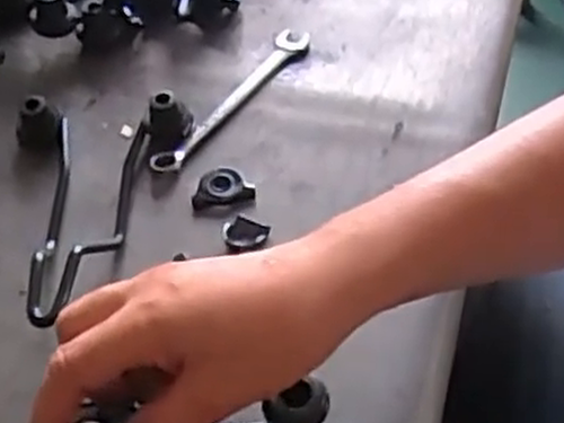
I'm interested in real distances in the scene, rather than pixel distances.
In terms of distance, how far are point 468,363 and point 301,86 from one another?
0.780 feet

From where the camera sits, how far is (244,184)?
568 millimetres

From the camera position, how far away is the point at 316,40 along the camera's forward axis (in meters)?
0.66

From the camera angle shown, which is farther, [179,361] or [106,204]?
[106,204]

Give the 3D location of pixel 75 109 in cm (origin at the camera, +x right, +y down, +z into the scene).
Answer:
(-14.9, -7.5, 62.5)

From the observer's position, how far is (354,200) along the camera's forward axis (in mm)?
562

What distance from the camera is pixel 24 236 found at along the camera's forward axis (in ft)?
1.81

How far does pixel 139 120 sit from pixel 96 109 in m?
0.03

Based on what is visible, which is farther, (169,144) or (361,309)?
(169,144)

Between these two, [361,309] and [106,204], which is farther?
[106,204]

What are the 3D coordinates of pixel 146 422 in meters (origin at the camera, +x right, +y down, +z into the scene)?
(-0.058, 0.092, 0.384)

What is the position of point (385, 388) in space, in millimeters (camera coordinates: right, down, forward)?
(58, 96, 462)

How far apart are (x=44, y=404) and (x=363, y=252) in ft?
0.49

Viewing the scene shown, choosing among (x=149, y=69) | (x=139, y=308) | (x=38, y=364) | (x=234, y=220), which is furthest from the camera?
(x=149, y=69)

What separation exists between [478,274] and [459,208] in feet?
0.16

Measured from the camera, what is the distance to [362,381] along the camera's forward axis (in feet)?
1.52

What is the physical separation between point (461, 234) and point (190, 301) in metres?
0.13

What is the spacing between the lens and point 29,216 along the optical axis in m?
0.56

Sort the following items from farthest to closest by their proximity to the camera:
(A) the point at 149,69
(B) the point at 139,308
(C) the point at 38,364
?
(A) the point at 149,69 → (C) the point at 38,364 → (B) the point at 139,308

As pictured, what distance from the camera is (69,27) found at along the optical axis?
2.150 feet

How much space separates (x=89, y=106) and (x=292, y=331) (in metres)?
0.32

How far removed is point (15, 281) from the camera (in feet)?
1.74

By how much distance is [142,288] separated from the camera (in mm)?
384
